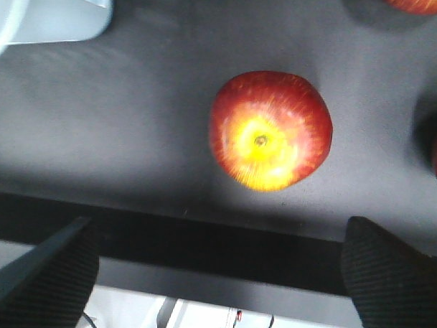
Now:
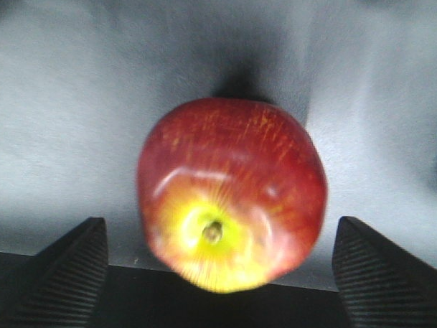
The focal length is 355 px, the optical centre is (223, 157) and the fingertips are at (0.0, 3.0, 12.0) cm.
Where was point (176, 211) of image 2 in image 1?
[239, 126]
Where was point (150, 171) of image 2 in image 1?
[223, 103]
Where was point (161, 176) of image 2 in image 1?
[231, 105]
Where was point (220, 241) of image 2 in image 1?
[265, 145]
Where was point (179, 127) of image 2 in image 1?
[242, 79]
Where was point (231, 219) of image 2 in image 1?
[273, 131]
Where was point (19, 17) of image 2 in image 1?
[131, 26]
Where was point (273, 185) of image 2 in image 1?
[300, 109]
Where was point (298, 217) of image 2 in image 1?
[315, 130]
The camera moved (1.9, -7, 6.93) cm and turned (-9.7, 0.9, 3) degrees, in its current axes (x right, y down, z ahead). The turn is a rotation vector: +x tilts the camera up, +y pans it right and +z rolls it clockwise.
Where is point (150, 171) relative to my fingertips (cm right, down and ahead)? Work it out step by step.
Match in image 1: (223, 103)
Lens distortion: small
With the camera's turn undone = (223, 103) rotated by (9.7, -0.9, -3) degrees = (213, 39)
Disparity in y = 39 − 171 = -132 px
Pixels from centre = 39 − 157 = -118 px
Depth = (focal length × move down − pixels from centre × move ahead) ÷ disparity = (355 × (-7) − (-118) × 6.93) ÷ (-132) = (-2485 − (-817.74)) ÷ (-132) = -1667.26 ÷ (-132) = 12.6 cm
Right of the camera = (x − centre x) × depth ÷ focal length = (150 − 223) × 12.6 ÷ 355 = -2.6 cm
Down from the camera = (y − centre y) × depth ÷ focal length = (171 − 157) × 12.6 ÷ 355 = 0.5 cm
From the fingertips = (right, down, depth) − fingertips = (-2.6, 0.5, 12.6) − (0.0, 3.0, 12.0) = (-2.6, -2.5, 0.6) cm
Is that point where the fingertips would close? no
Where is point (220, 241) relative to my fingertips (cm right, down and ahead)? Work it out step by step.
Match in image 1: (265, 145)
Lens distortion: small
With the camera's turn undone = (265, 145) rotated by (9.7, -0.9, -3) degrees = (258, 82)
Disparity in y = 82 − 241 = -159 px
Pixels from centre = 82 − 157 = -75 px
Depth = (focal length × move down − pixels from centre × move ahead) ÷ disparity = (355 × (-7) − (-75) × 6.93) ÷ (-159) = (-2485 − (-519.75)) ÷ (-159) = -1965.25 ÷ (-159) = 12.4 cm
Right of the camera = (x − centre x) × depth ÷ focal length = (220 − 223) × 12.4 ÷ 355 = -0.1 cm
Down from the camera = (y − centre y) × depth ÷ focal length = (241 − 157) × 12.4 ÷ 355 = 2.9 cm
From the fingertips = (right, down, depth) − fingertips = (-0.1, 2.9, 12.4) − (0.0, 3.0, 12.0) = (-0.1, -0.1, 0.4) cm
Is that point where the fingertips would close? yes
